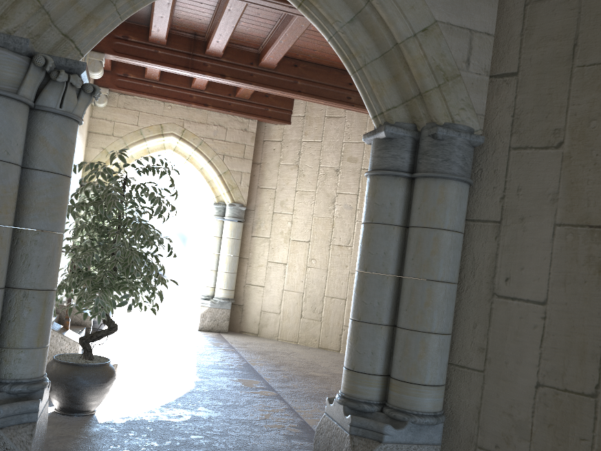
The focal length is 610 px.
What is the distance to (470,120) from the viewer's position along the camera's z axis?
2781 millimetres

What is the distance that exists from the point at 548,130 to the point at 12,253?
2.27 meters

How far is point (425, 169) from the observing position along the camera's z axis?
9.04 ft

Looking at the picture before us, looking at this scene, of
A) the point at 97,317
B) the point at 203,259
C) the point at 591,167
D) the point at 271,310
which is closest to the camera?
the point at 591,167

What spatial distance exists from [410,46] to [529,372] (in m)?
1.50

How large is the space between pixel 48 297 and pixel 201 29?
15.1 feet

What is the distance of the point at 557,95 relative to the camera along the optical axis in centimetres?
264

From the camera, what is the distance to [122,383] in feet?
15.0

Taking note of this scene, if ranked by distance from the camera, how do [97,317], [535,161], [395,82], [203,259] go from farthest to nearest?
[203,259] → [97,317] → [395,82] → [535,161]

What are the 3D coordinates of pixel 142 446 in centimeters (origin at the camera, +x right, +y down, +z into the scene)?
(-83, 116, 318)

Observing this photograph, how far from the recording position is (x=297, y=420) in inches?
161

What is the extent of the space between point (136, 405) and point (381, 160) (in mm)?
2354

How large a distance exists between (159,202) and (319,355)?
3.91 meters

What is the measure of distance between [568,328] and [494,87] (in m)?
1.16

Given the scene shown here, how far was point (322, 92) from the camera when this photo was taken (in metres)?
7.02

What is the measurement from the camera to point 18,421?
2.27 metres

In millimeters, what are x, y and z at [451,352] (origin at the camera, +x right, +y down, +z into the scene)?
(711, 599, 2824)

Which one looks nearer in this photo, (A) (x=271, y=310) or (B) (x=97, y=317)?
(B) (x=97, y=317)

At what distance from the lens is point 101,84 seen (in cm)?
779

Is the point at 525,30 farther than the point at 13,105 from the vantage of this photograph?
Yes

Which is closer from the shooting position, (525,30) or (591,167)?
(591,167)

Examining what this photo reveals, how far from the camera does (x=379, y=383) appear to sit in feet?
9.09

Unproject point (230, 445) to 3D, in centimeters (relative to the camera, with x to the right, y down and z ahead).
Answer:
(-39, 123, 336)
